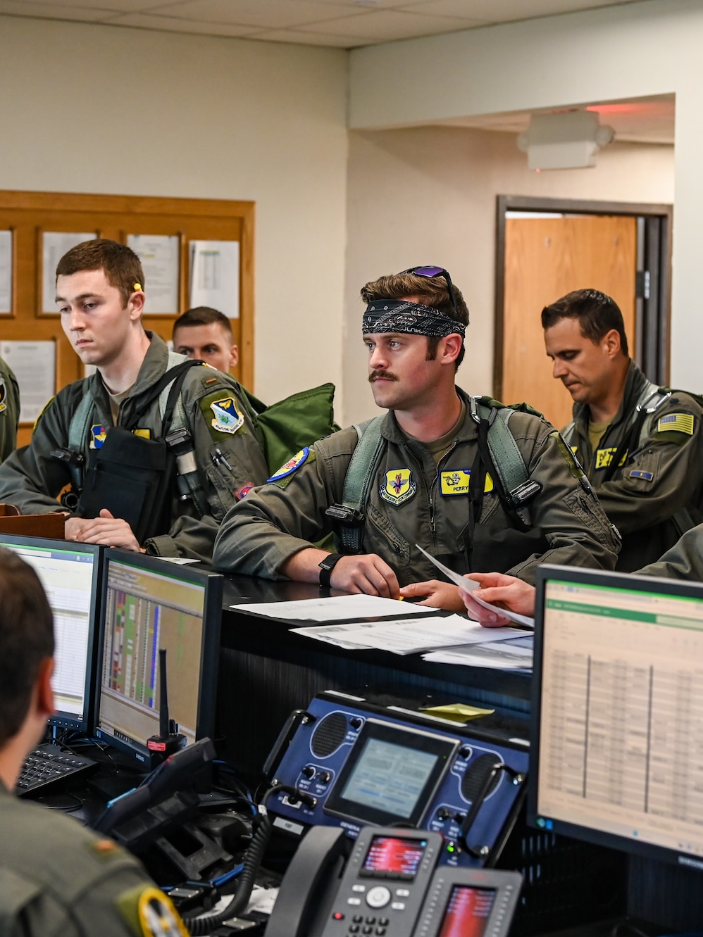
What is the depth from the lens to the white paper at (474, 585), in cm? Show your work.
Edges: (418, 550), (534, 626)
Real size across the line of sight ≈ 25.4 cm
Size in the image = √((534 − 418)² + (626 − 550)²) = 139 px
Focal length ≈ 1430 px
Depth = focal length × real size / size in the image = 1430 × 25.4 / 139 = 261.3 cm
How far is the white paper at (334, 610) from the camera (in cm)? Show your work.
Edges: (232, 606), (436, 609)
Real size across the line of sight ≈ 40.0 cm
Size in the image = √((436 − 232)² + (609 − 606)²) = 204 px
Depth = focal length × real size / size in the image = 1430 × 40.0 / 204 = 280.4 cm
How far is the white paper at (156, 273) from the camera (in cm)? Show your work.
Edges: (153, 234), (152, 314)
Real size across the line of sight ≈ 39.5 cm
Size in the image = √((153 − 152)² + (314 − 234)²) = 80 px
Depth = focal length × real size / size in the image = 1430 × 39.5 / 80 = 706.1 cm
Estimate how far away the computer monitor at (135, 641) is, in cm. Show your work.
Edges: (154, 557), (144, 757)
Real size across the line of sight ≈ 35.0 cm
Size in the image = √((154 − 144)² + (757 − 557)²) = 200 px
Depth = focal length × real size / size in the image = 1430 × 35.0 / 200 = 250.2 cm
